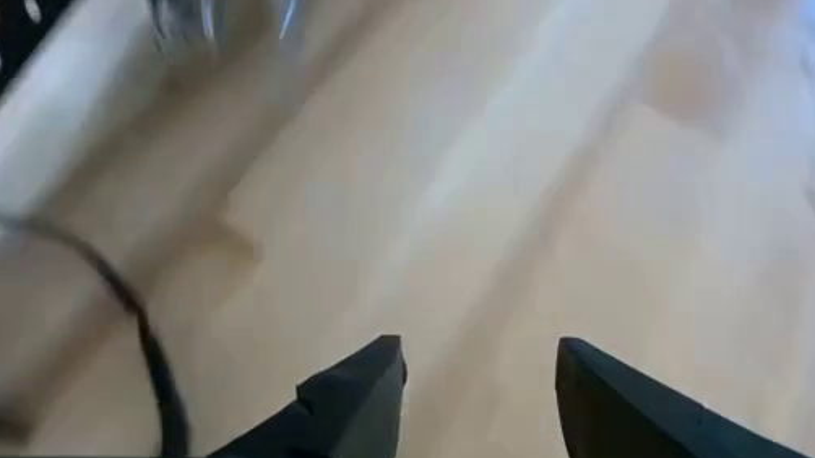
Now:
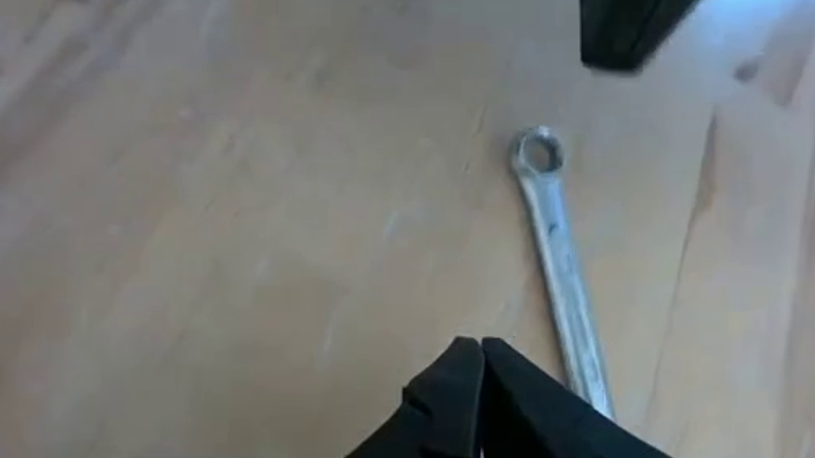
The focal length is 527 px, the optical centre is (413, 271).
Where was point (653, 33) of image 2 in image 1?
moved
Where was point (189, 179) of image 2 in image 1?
out of view
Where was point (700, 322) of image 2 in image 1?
out of view
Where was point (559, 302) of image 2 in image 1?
out of view
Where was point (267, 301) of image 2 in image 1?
out of view
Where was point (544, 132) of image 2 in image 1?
out of view
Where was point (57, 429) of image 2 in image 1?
out of view
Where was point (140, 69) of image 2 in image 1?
out of view
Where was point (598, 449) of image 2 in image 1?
on the gripper
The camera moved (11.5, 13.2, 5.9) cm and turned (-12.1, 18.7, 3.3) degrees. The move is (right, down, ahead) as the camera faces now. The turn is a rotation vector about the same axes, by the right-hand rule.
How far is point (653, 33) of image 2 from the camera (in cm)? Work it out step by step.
Same point in image 1: it moved, so can't triangulate
Estimated depth ~ 10.6 cm
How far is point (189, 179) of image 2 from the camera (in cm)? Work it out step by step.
Same point in image 1: out of view, so can't triangulate
Estimated depth ~ 12.3 cm
